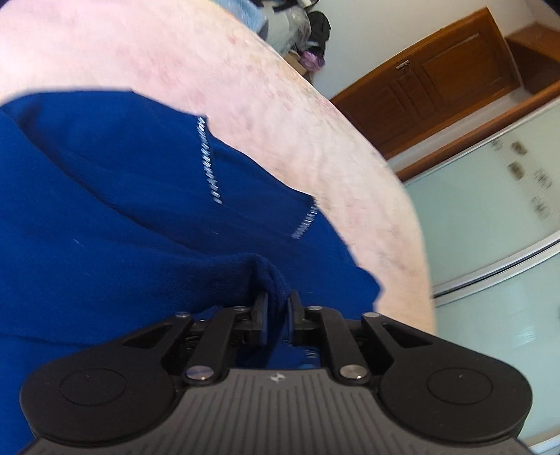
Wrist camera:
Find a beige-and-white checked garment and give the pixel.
I can't answer that: there isn't a beige-and-white checked garment in the photo.

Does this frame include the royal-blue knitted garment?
Yep.

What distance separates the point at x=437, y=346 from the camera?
0.06 metres.

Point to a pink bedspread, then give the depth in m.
x=244, y=91, 0.36 metres

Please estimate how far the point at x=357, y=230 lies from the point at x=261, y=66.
0.36 metres.

